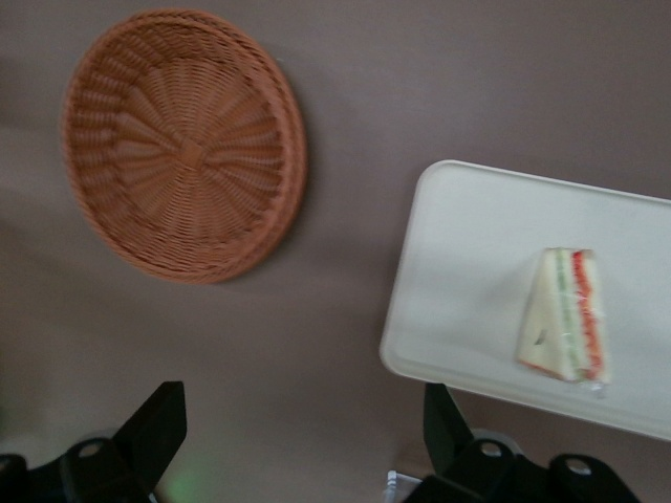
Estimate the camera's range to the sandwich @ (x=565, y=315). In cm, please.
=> I'd say 39.0 centimetres.
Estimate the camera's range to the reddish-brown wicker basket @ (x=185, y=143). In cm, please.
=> I'd say 48.1 centimetres.
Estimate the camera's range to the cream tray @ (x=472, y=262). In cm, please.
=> I'd say 46.9 centimetres.
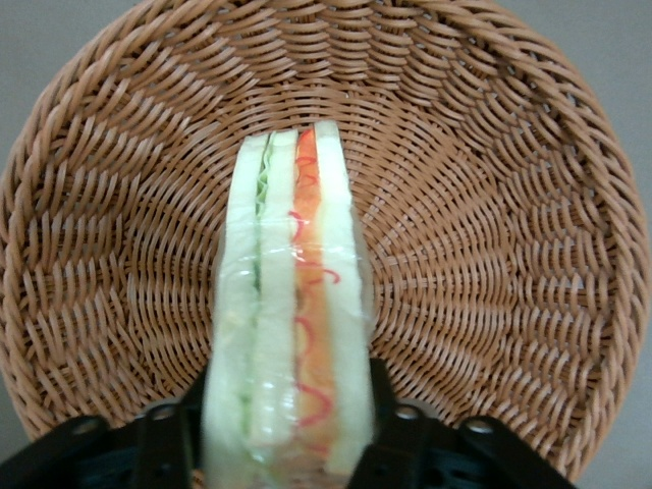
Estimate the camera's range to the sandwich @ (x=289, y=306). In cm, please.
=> I'd say 12.8 centimetres.
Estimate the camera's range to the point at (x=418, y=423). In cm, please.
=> I'd say 10.9 centimetres.
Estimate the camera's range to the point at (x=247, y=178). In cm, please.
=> I'd say 15.5 centimetres.
